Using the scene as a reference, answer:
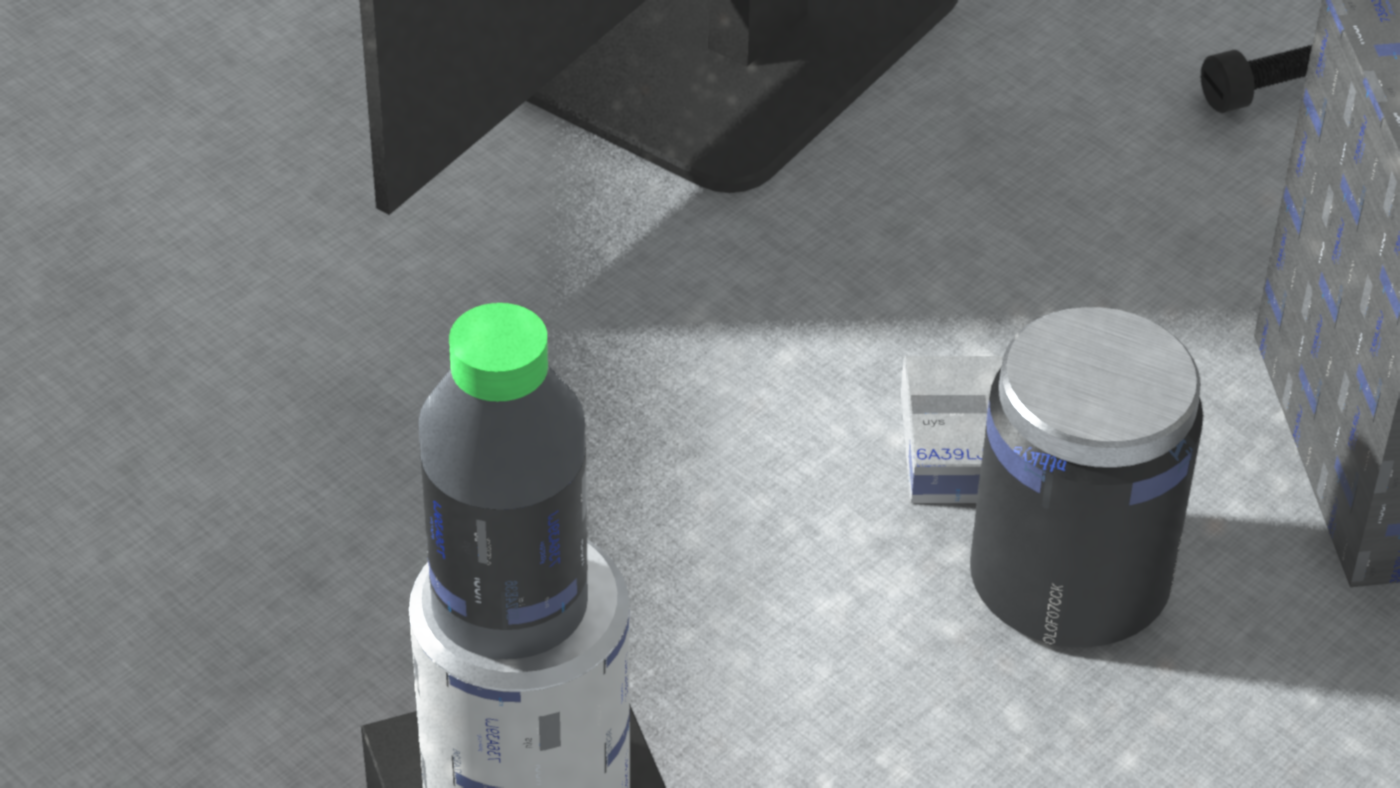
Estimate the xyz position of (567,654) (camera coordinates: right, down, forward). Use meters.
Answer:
(-0.044, 0.086, 1.014)

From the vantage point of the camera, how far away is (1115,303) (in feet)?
4.848

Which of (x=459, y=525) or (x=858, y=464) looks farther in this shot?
(x=858, y=464)

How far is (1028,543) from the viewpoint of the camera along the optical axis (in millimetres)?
1284

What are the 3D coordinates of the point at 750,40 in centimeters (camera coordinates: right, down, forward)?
(2.6, -18.1, 157.3)

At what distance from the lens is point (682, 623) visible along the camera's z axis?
4.370ft

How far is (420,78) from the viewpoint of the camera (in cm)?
137.5

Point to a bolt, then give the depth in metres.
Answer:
[1244, 77], 1.559 metres

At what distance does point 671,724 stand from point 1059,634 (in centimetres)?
17.1

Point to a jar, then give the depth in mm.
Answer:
(1085, 476), 1246 mm

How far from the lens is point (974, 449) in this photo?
137.2cm

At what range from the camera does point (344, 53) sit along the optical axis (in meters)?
1.601

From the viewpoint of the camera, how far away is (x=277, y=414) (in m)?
1.417

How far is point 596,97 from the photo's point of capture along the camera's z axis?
1.564 m

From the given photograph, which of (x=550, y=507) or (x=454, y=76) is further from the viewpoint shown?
(x=454, y=76)

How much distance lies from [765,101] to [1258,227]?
0.840 ft

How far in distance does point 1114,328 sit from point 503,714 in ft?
1.243

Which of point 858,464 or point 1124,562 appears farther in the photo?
point 858,464

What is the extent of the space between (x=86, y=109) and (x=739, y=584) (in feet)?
1.500
